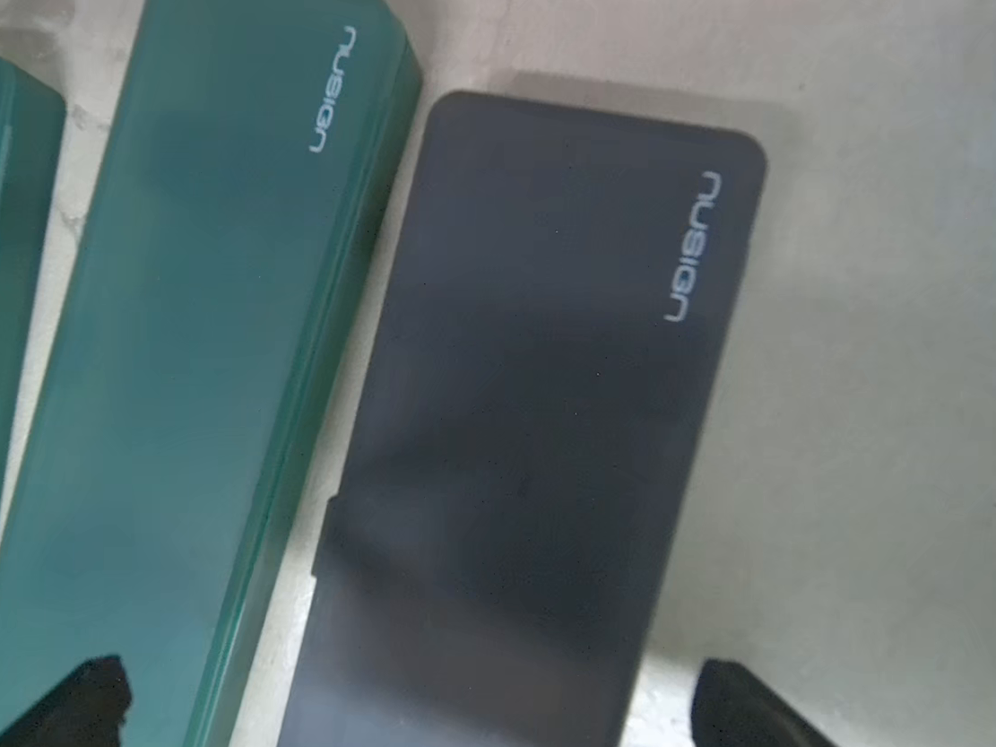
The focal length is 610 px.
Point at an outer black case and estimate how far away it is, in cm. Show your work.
Position in the image: (493, 551)
Edge pixels: (342, 478), (665, 561)
Size in the image = √((665 - 342)² + (561 - 478)²) = 333 px
Physical size ≈ 6.9 cm
Depth = focal length · physical size / size in the image = 610 · 6.9 / 333 = 12.6 cm
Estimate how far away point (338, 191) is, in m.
0.140
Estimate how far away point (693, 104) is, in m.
0.142
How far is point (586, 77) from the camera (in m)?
0.149
